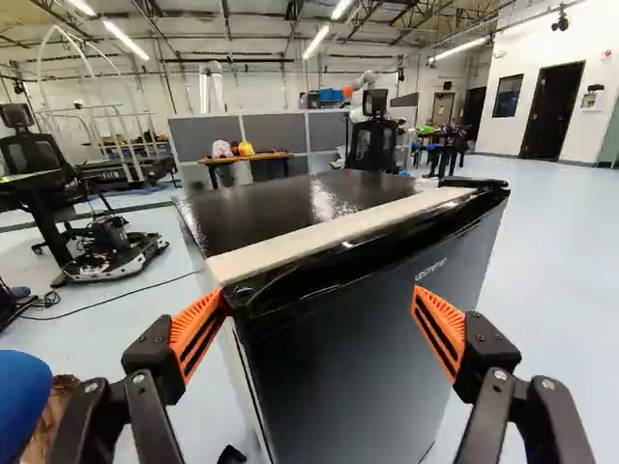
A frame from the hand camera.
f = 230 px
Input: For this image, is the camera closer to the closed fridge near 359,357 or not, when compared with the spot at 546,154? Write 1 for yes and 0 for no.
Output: 1
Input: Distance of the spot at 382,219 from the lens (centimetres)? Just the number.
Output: 26.7
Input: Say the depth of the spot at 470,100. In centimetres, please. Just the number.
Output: 656.2
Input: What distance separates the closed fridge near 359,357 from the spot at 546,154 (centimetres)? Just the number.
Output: 728.3
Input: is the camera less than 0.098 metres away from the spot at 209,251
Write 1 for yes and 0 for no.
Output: 0
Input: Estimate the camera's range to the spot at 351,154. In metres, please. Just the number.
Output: 1.900
